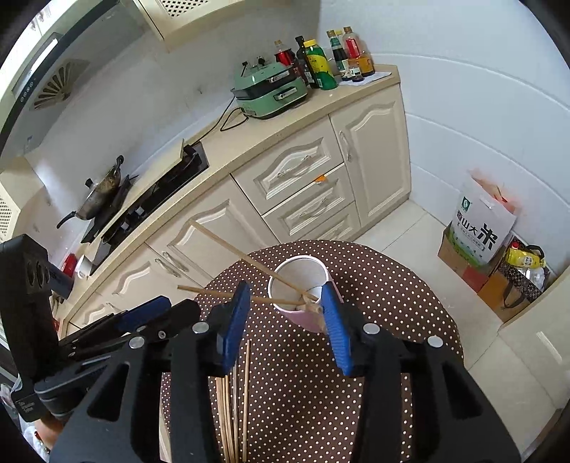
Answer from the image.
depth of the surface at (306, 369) 27.9 cm.
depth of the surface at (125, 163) 93.0 cm.
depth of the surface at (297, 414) 23.4 cm.
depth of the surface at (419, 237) 103.2 cm.
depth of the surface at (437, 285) 83.8 cm.
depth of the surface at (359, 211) 104.8 cm.
